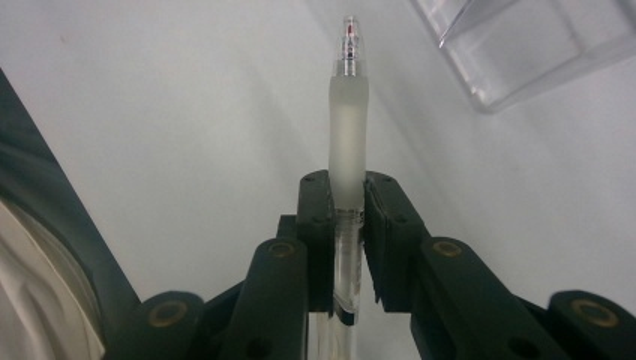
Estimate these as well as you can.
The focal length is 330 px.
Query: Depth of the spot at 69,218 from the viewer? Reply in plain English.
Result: The spot at 69,218 has a depth from the camera of 223 mm.
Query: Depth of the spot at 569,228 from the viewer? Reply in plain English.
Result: Looking through the camera, the spot at 569,228 is about 154 mm away.
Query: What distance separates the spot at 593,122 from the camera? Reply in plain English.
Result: The image puts the spot at 593,122 at a depth of 152 mm.
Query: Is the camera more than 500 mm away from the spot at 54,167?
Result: No.
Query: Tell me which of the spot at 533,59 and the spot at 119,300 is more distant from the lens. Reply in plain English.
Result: Looking at the spot at 533,59 and the spot at 119,300, the one further back is the spot at 119,300.
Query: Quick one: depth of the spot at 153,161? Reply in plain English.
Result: From where the picture was taken, the spot at 153,161 is about 171 mm away.
